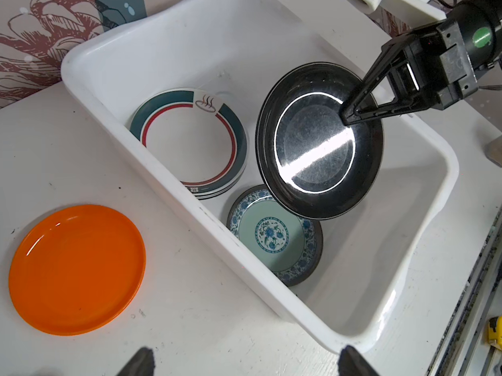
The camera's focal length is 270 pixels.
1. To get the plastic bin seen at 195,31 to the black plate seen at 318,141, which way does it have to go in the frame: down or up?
down
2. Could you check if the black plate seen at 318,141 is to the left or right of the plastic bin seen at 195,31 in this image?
right
